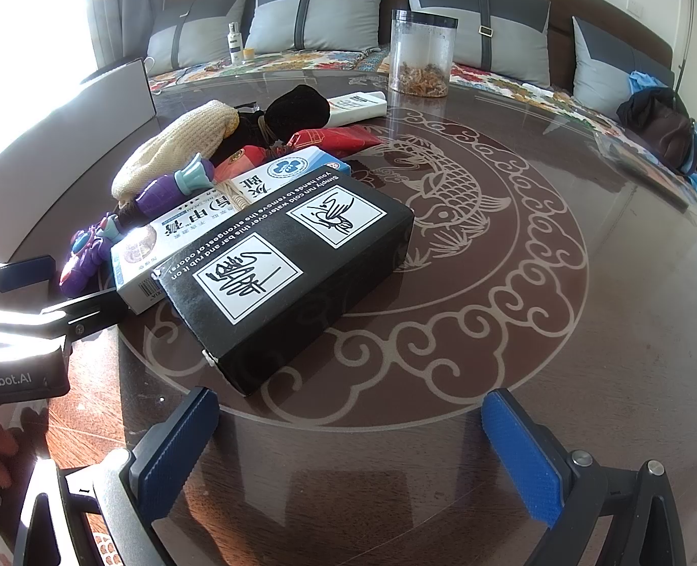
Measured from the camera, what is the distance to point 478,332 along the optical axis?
0.131m

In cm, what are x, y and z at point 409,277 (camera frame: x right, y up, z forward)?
(3.0, 0.3, 15.1)

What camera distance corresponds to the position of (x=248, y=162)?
180 millimetres

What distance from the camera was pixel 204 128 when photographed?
0.181 metres

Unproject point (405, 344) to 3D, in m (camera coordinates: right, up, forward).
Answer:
(0.024, -0.026, 0.128)

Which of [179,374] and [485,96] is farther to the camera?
[485,96]

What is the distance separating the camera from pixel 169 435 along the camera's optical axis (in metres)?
0.073

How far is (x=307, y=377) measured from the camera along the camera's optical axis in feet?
0.389

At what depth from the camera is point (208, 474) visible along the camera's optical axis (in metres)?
0.092

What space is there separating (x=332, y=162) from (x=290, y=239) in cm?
7.9

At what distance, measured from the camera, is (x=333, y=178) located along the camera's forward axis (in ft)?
0.479

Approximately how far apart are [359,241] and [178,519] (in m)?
0.131

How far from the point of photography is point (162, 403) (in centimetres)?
10.8

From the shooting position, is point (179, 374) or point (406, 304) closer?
point (179, 374)

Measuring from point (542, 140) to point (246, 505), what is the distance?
41.0 centimetres

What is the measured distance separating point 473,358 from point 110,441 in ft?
0.545

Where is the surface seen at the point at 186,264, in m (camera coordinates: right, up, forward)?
(-0.064, 0.008, 0.111)

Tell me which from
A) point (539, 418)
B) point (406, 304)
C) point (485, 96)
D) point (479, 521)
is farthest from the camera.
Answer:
point (485, 96)

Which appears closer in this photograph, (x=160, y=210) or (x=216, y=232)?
(x=216, y=232)

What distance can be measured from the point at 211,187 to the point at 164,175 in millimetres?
32

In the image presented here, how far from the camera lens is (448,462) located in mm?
96

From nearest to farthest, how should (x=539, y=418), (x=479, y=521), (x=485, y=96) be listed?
(x=479, y=521) → (x=539, y=418) → (x=485, y=96)

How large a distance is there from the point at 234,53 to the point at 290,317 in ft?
3.838
